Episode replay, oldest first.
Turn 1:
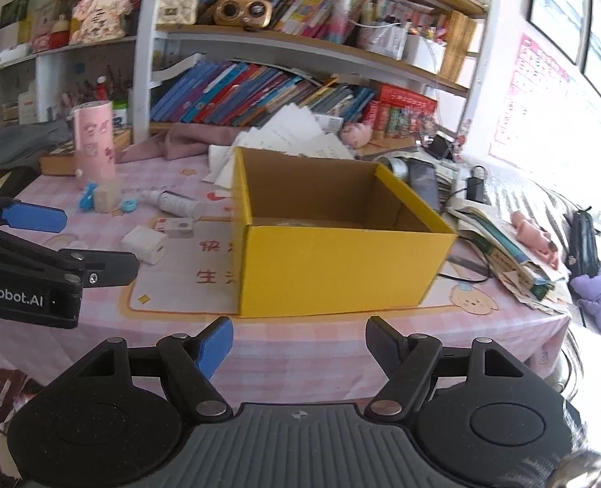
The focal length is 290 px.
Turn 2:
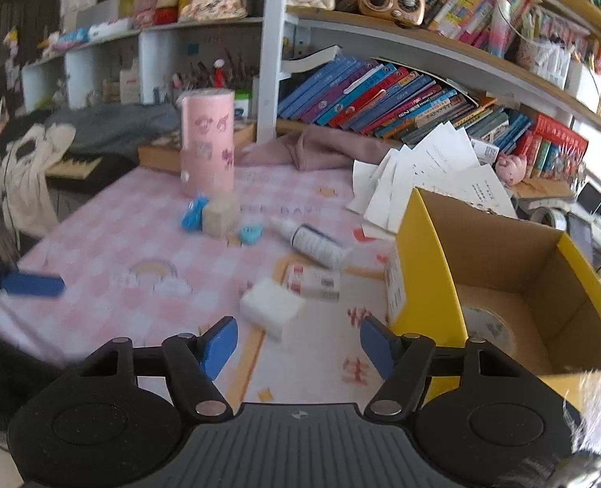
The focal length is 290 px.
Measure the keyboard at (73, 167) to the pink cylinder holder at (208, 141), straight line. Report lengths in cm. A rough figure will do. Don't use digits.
thirty-eight centimetres

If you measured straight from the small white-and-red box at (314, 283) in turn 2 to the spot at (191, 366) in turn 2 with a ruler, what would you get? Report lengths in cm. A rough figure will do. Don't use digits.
twenty-four centimetres

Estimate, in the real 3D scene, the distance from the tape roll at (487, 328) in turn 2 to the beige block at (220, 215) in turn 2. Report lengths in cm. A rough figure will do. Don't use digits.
thirty-three centimetres

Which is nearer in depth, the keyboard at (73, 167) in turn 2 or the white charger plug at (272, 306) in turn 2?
the white charger plug

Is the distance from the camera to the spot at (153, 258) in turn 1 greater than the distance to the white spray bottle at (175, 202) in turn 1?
nope

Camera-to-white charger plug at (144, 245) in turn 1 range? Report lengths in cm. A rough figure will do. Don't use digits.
thirty-three centimetres

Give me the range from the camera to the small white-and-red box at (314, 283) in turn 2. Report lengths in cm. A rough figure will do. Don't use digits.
thirty-one centimetres

